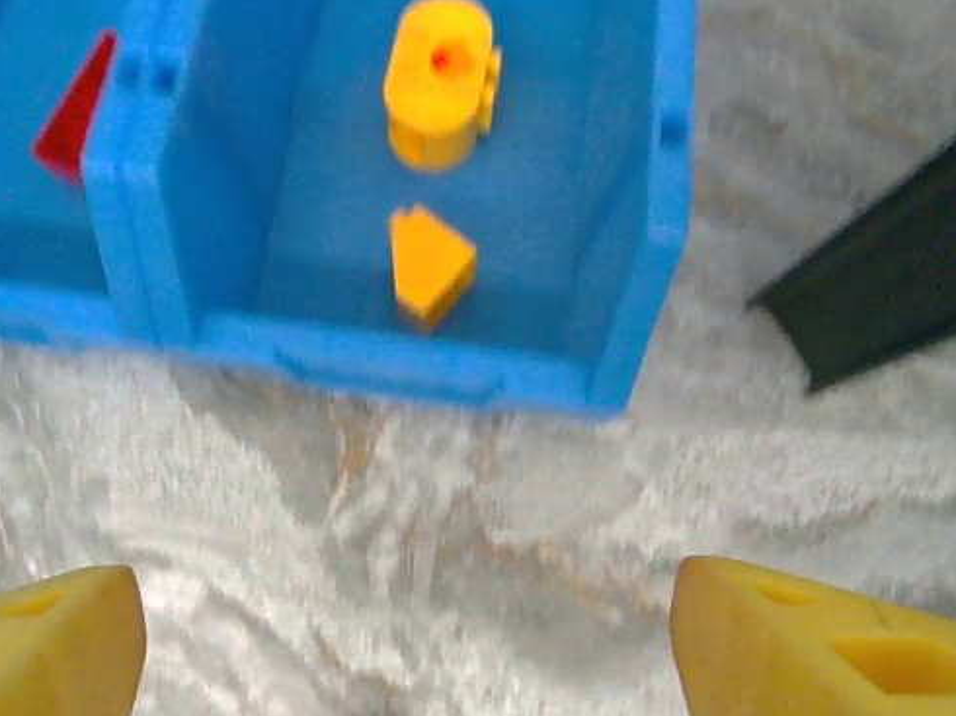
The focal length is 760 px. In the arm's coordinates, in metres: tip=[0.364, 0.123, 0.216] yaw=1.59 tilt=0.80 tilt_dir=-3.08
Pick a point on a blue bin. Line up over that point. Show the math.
Blue bin: pixel (239, 149)
Going straight down, the gripper lands at: (437, 593)
Gap right in the image ≈ -0.062 m
Gap up in the image ≈ 0.148 m
Image right, in the arm's axes = (cos(yaw), sin(yaw)) = (cos(1.59), sin(1.59)) = (-0.019, 1.000)
Image up, in the arm's axes = (-sin(yaw), cos(yaw)) = (-1.000, -0.019)
Move = gap right × image right + gap up × image up = -0.062 × (-0.019, 1.000) + 0.148 × (-1.000, -0.019) = (-0.147, -0.065) m
New position = tip + move = (0.364, 0.123) + (-0.147, -0.065) = (0.217, 0.058) m
Distance to move = √((-0.147)² + (-0.065)²) = 0.161 m
Lined up before moving (within 0.02 m)? 0.161 ≥ 0.02, so no
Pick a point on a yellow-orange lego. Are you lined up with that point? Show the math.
Yellow-orange lego: pixel (443, 75)
Going straight down, the gripper lands at: (437, 593)
Gap right in the image ≈ 0.011 m
Gap up in the image ≈ 0.191 m
Image right, in the arm's axes = (cos(yaw), sin(yaw)) = (cos(1.59), sin(1.59)) = (-0.019, 1.000)
Image up, in the arm's axes = (-sin(yaw), cos(yaw)) = (-1.000, -0.019)
Move = gap right × image right + gap up × image up = 0.011 × (-0.019, 1.000) + 0.191 × (-1.000, -0.019) = (-0.191, 0.007) m
New position = tip + move = (0.364, 0.123) + (-0.191, 0.007) = (0.173, 0.130) m
Distance to move = √((-0.191)² + 0.007²) = 0.191 m
Lined up (within 0.02 m)? 0.191 ≥ 0.02, so no
